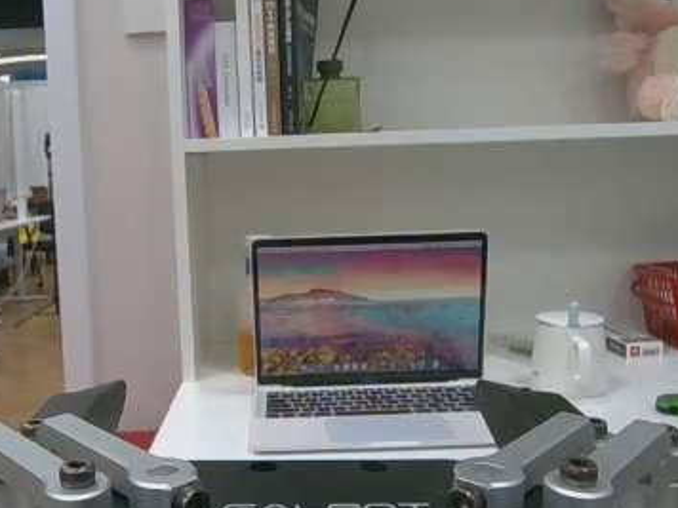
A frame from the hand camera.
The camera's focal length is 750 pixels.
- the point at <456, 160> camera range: 129.4 cm
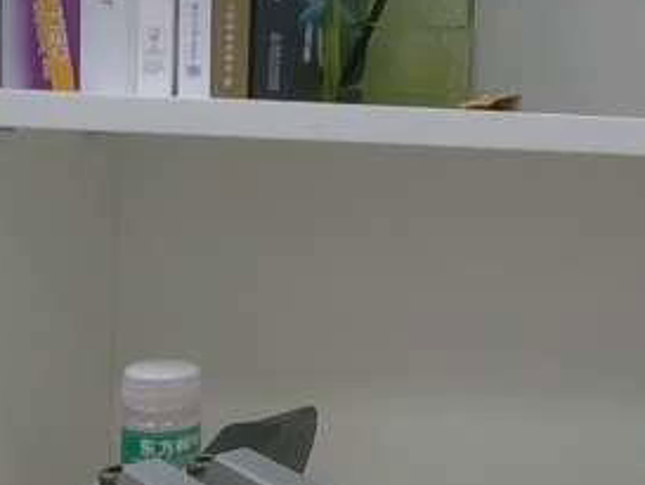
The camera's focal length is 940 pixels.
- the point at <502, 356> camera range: 69.3 cm
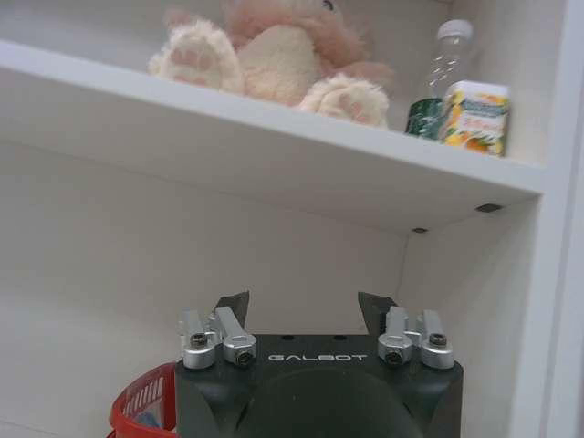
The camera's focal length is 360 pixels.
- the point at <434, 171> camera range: 22.6 cm
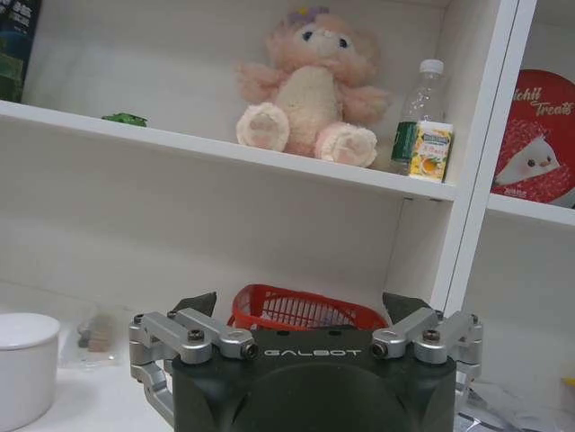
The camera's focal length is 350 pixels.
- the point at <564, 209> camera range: 40.3 cm
